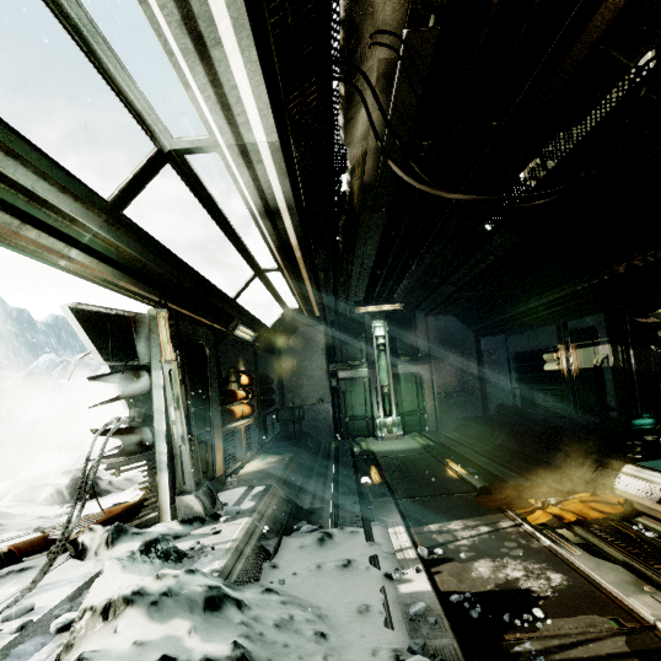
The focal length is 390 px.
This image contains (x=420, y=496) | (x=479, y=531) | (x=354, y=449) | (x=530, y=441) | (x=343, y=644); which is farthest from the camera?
(x=354, y=449)

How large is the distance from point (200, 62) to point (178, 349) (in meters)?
3.20

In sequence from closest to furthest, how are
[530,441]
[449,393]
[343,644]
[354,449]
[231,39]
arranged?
[231,39] < [343,644] < [530,441] < [354,449] < [449,393]

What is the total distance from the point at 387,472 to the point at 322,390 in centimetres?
564

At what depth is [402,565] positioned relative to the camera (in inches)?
157

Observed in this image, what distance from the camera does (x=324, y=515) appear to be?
5.94 meters

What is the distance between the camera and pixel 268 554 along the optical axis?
432 centimetres

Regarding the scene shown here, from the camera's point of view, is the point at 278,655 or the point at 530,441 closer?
the point at 278,655

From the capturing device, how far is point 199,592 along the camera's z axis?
9.11 ft

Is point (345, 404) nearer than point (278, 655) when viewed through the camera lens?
No

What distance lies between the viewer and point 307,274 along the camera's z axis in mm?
7364

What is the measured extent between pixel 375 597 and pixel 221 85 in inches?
169

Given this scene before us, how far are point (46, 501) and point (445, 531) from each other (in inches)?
305

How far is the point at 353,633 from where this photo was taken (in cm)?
295

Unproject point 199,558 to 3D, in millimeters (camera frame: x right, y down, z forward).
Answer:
(-1254, 2200, 3698)

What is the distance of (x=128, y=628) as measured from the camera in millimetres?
2429

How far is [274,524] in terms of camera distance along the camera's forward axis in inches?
202

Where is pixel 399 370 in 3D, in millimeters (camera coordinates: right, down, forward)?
(2456, 1442, 13678)

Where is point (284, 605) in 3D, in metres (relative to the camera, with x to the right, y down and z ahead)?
(-0.38, 2.27, 3.12)

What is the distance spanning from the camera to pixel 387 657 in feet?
8.52

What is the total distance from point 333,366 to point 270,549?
368 inches

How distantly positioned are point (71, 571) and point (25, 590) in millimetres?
440

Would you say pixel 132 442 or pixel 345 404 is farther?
pixel 345 404
